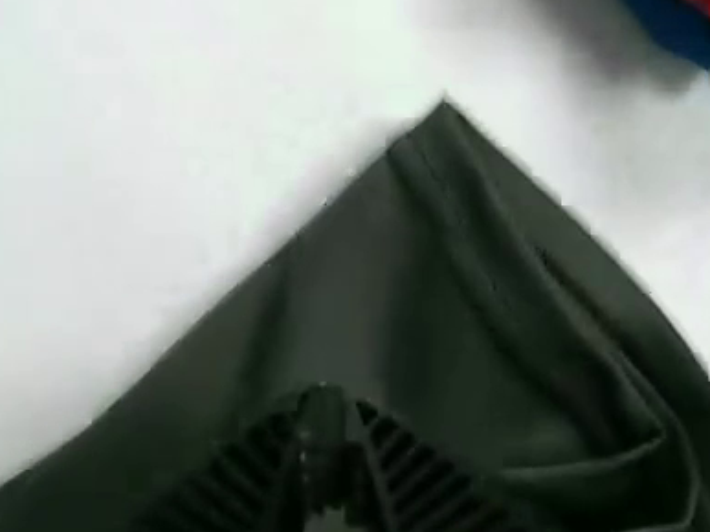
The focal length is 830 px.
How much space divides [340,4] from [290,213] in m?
0.050

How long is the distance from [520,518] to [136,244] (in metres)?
0.129

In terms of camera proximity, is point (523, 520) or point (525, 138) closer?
point (523, 520)

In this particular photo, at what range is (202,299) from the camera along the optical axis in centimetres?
20.0

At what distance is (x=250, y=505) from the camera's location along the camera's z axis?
103mm

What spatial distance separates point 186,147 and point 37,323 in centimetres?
5.6

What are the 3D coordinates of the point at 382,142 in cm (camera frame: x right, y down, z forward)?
(0.6, -2.9, 19.7)

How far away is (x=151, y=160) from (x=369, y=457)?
4.46 inches

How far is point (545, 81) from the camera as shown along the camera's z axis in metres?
0.195

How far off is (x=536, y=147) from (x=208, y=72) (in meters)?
0.079

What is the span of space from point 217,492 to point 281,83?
11.8 cm

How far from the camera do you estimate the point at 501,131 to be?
195 millimetres

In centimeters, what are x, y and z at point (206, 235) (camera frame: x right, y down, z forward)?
(-3.5, -0.7, 19.9)

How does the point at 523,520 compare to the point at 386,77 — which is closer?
the point at 523,520

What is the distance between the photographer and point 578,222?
0.611ft

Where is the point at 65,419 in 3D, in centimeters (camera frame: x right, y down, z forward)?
(-7.0, 3.7, 20.2)

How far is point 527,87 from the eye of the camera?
0.195 metres

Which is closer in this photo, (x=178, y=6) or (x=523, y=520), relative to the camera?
(x=523, y=520)

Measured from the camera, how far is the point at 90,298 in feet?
0.660

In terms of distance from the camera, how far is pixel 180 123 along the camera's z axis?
19.9cm

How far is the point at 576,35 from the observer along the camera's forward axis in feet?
0.637
